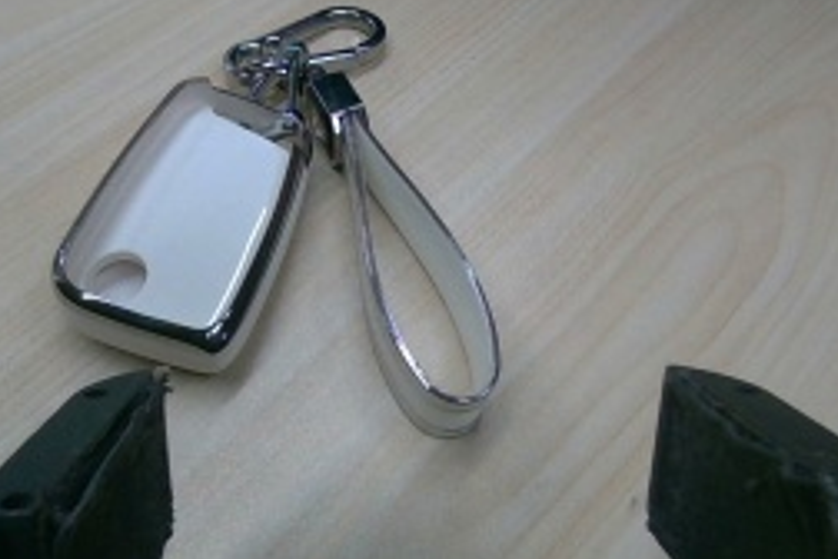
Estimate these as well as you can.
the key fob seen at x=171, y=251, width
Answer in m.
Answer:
About 0.041 metres, judging by the image.
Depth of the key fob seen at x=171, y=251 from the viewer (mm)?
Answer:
Somewhere near 147 millimetres.
